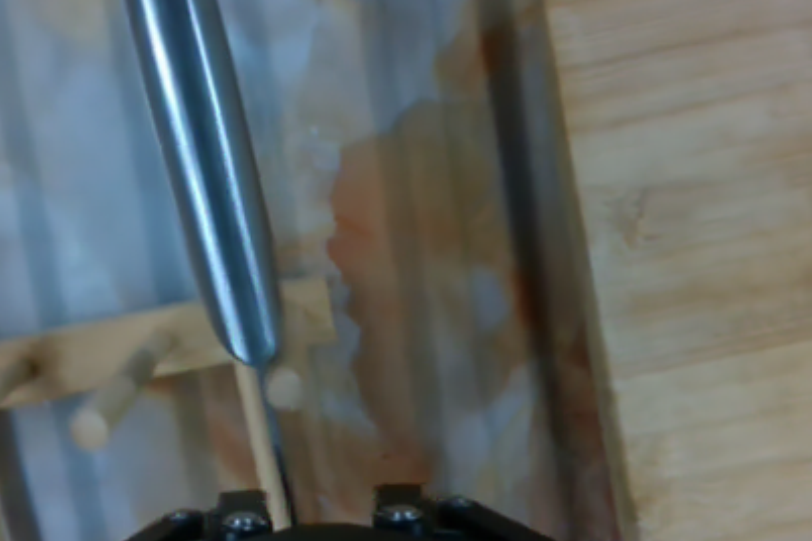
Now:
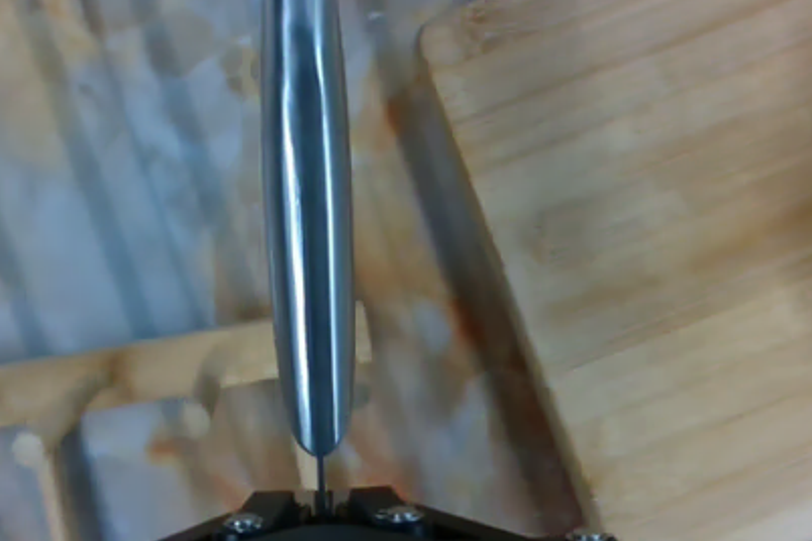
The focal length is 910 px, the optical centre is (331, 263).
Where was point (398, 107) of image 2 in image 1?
[497, 41]
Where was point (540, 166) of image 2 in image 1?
[652, 136]
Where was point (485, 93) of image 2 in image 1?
[605, 40]
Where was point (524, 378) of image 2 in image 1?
[583, 374]
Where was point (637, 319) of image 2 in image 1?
[728, 330]
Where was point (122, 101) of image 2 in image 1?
out of view
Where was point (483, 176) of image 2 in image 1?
[584, 137]
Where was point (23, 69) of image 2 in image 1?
out of view
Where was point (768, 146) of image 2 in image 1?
out of view
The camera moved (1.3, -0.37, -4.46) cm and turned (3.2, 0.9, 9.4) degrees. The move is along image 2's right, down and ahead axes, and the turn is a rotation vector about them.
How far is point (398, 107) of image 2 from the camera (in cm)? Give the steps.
In image 1: (497, 41)
Lens distortion: small
Without the rotation = (497, 41) rotated by (-3.2, -0.9, -9.4) degrees = (447, 72)
Parallax in x = 447 - 398 = 49 px
Pixels from centre = 447 - 331 = 116 px
Depth = (focal length * move right - pixels from centre * move ahead) / parallax = (910 * 1.3 - 116 * (-4.46)) / 49 = (1183 - (-517.36)) / 49 = 1700.36 / 49 = 34.7 cm
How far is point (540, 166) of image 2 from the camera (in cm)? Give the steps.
In image 1: (652, 136)
Lens distortion: small
Without the rotation = (652, 136) rotated by (-3.2, -0.9, -9.4) degrees = (613, 139)
Parallax in x = 613 - 540 = 73 px
Pixels from centre = 613 - 331 = 282 px
Depth = (focal length * move right - pixels from centre * move ahead) / parallax = (910 * 1.3 - 282 * (-4.46)) / 73 = (1183 - (-1257.72)) / 73 = 2440.72 / 73 = 33.4 cm
